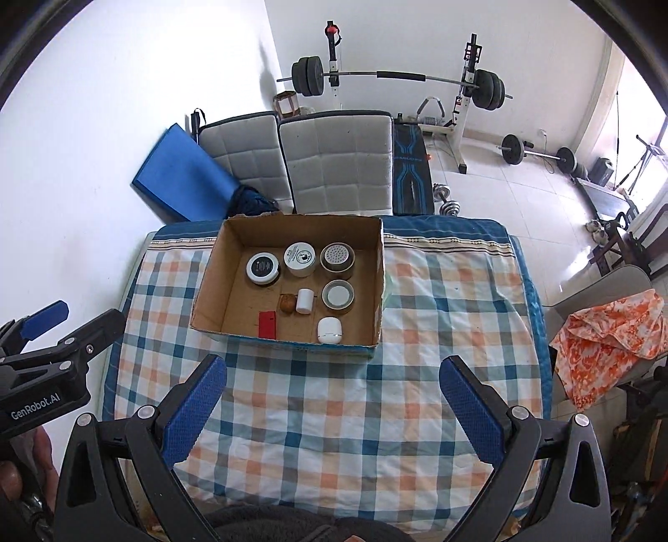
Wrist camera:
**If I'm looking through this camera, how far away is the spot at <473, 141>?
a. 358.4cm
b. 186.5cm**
b. 186.5cm

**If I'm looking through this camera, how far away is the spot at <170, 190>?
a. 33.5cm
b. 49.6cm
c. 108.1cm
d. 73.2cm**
d. 73.2cm

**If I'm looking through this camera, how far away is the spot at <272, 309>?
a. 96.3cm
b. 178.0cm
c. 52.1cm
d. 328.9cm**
c. 52.1cm

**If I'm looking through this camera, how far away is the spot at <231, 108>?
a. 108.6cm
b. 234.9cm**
a. 108.6cm

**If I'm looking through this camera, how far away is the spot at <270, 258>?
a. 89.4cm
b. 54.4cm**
b. 54.4cm

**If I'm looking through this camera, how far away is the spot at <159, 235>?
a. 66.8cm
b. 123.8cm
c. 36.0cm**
a. 66.8cm

